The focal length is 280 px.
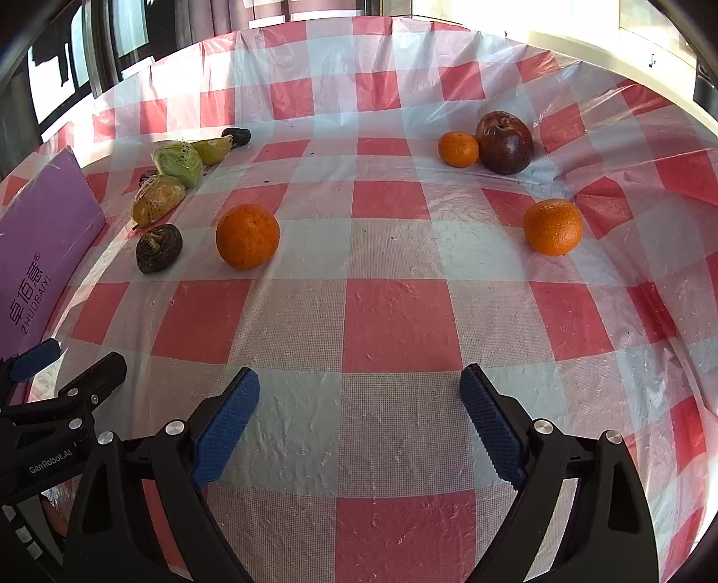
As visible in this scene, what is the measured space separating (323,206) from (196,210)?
120mm

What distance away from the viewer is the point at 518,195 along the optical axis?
0.706 ft

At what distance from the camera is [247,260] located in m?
0.147

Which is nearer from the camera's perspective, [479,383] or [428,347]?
[479,383]

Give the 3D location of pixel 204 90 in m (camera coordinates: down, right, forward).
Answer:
(-0.276, -0.206, 0.247)

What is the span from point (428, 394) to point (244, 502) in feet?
0.308

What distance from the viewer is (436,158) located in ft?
0.823

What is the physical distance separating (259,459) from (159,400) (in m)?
0.064

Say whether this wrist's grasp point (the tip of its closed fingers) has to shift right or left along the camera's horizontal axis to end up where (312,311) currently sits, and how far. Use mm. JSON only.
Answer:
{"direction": "left", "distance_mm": 25}

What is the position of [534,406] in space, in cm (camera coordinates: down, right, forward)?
(5.2, 8.4, 10.7)

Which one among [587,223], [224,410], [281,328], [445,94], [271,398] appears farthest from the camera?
[445,94]

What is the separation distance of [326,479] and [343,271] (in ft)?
0.360

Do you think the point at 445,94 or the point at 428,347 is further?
the point at 445,94

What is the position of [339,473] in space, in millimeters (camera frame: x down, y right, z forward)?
(70, -8, 95)

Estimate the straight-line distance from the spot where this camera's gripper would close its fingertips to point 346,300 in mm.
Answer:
40

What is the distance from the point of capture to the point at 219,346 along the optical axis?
0.129m

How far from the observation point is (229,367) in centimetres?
12.2

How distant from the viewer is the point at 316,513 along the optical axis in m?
0.085

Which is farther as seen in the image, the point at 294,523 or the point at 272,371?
the point at 272,371

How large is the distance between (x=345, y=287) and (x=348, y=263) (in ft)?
0.061

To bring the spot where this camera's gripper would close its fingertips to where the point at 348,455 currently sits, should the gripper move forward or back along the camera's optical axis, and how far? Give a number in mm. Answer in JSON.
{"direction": "back", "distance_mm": 30}

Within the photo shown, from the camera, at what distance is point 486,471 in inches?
3.61

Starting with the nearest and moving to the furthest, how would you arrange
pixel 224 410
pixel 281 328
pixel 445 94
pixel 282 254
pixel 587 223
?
pixel 224 410
pixel 281 328
pixel 282 254
pixel 587 223
pixel 445 94

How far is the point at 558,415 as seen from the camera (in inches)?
4.02

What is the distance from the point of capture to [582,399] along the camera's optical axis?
4.12 inches

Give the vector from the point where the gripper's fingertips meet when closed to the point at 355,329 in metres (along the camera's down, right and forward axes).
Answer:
(-0.021, -0.003, 0.006)

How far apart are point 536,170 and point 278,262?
0.894 feet
